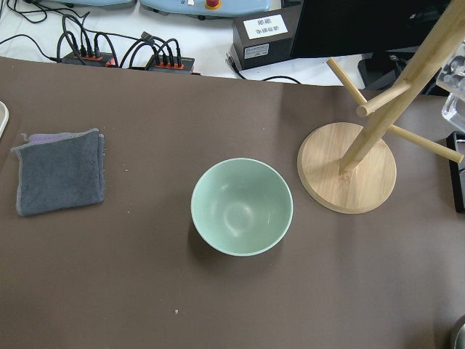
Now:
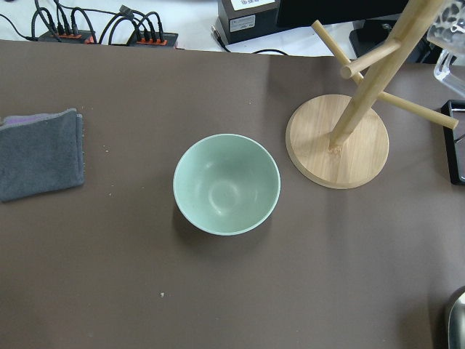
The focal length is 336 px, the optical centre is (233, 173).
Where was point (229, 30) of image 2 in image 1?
[243, 57]
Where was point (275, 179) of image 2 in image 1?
[287, 203]
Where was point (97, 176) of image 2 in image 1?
[116, 194]
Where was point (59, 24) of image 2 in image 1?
[82, 46]
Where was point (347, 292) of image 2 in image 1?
[355, 315]
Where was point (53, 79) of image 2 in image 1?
[77, 100]
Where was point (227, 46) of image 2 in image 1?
[241, 71]
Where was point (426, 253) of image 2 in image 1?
[431, 279]
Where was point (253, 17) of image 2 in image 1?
[266, 45]
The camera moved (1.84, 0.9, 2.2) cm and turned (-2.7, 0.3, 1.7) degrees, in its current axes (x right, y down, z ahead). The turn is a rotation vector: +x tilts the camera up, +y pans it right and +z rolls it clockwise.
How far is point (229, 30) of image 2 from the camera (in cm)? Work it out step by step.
Match in image 1: (243, 57)
Lens distortion: small
Without the rotation = (243, 57) rotated by (2.7, -0.3, -1.7) degrees = (238, 39)
Shift in x = 238 - 229 = 9 px, too small to triangulate
Depth ~ 65.0 cm
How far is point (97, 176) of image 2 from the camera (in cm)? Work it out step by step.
Match in image 1: (116, 194)
Lens distortion: small
Without the rotation = (116, 194) rotated by (2.7, -0.3, -1.7) degrees = (115, 182)
Shift in x = 115 - 97 = 18 px
Pixels from centre = 115 - 233 = -118 px
Depth = (focal length * move right - pixels from centre * move ahead) / shift = (336 * 1.84 - (-118) * 2.2) / 18 = (618.24 - (-259.6)) / 18 = 877.84 / 18 = 48.8 cm
